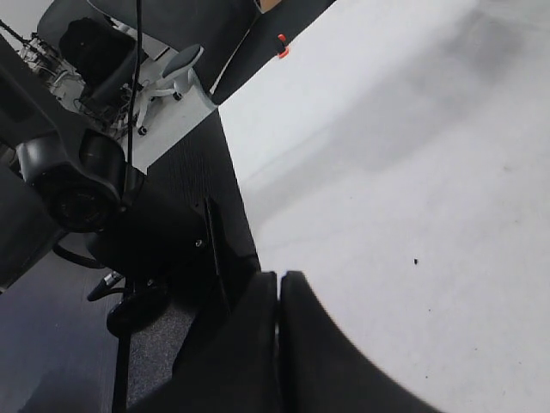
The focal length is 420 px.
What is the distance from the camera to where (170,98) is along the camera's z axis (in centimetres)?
286.1

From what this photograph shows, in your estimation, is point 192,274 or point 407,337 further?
point 192,274

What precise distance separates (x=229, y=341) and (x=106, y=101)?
315.5cm

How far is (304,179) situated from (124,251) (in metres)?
0.184

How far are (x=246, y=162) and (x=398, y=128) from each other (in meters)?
0.188

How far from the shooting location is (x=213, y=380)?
0.068 meters

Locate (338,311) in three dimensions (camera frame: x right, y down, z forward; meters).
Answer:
(0.040, 0.087, 0.293)

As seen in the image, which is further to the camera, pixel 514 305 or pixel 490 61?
pixel 490 61

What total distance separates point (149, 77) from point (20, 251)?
1969 millimetres

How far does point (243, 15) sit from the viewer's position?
4.844 feet

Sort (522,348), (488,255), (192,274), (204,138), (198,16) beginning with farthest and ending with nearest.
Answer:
(198,16) > (204,138) > (192,274) > (488,255) > (522,348)

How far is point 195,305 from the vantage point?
389 millimetres

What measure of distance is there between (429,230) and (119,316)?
0.320 m

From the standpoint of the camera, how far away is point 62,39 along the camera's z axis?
8.954 ft

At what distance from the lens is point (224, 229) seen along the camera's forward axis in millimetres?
434

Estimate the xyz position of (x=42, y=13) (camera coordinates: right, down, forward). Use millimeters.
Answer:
(-1564, -1141, 2789)

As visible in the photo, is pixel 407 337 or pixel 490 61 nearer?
pixel 407 337

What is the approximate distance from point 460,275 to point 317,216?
132 mm

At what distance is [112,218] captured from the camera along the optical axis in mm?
365

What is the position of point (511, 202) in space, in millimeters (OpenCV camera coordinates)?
(141, 10, 258)

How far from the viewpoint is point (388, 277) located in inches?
11.13

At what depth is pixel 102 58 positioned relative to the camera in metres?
2.844

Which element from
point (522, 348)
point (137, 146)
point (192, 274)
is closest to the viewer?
point (522, 348)
